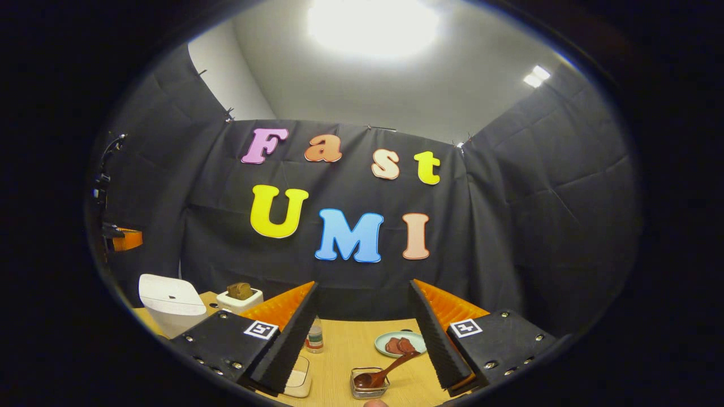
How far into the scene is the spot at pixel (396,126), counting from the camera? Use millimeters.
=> 2448 mm
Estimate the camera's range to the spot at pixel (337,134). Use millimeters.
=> 1167 mm
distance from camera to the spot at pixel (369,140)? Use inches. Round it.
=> 47 in
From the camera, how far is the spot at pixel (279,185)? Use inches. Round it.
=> 38 in
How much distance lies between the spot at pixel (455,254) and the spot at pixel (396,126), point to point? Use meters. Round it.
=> 2.26 m
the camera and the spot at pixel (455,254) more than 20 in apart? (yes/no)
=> yes
